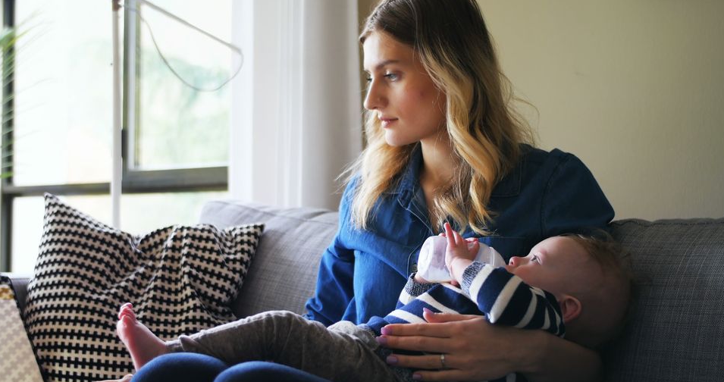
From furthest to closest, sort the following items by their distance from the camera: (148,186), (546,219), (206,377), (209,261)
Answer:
(148,186), (209,261), (546,219), (206,377)

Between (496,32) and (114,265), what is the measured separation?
1215 mm

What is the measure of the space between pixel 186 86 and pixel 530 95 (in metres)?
1.69

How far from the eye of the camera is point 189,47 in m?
3.14

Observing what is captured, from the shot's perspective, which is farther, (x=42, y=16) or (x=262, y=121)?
(x=42, y=16)

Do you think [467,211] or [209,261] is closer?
[467,211]

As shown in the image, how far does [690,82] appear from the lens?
180 centimetres

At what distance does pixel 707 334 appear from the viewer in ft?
4.03

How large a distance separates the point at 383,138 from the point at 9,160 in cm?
261

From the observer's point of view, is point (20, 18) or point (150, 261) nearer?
point (150, 261)

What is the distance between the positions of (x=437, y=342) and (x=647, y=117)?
1006mm

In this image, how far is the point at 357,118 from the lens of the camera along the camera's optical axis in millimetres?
2345

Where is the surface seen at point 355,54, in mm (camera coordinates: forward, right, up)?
(2369, -22, 438)

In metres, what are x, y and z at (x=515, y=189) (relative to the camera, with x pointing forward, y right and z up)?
(1.43, 0.30, 0.00)

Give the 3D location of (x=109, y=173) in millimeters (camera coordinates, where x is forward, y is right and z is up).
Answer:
(3395, -1167, 79)

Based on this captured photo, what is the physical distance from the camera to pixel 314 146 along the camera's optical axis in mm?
2333

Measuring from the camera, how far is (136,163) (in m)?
3.28

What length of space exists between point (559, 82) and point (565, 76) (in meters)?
0.02

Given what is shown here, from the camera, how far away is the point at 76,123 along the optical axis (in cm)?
346

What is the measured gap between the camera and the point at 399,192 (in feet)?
5.12

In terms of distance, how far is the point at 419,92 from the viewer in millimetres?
1497

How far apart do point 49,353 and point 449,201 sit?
91 cm

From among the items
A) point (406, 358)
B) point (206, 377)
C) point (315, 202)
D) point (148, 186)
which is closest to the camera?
point (206, 377)
